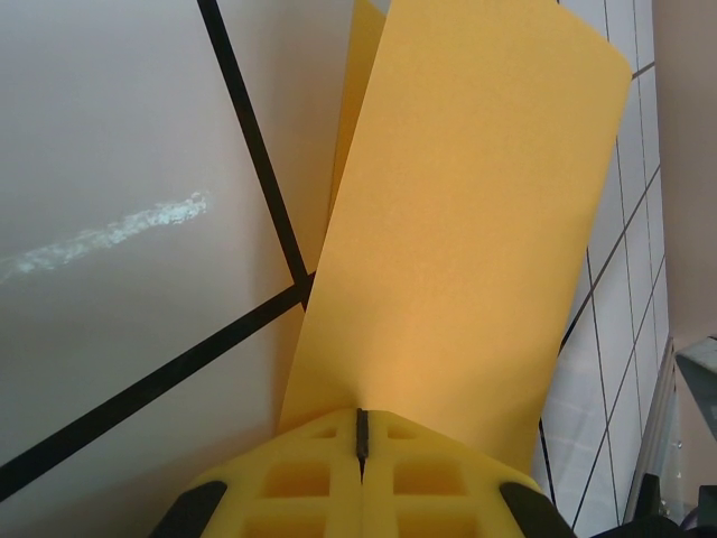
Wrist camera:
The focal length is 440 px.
| TCP delta to the paper at column 486, row 129 | Right 3 cm, up 6 cm, forward 3 cm |
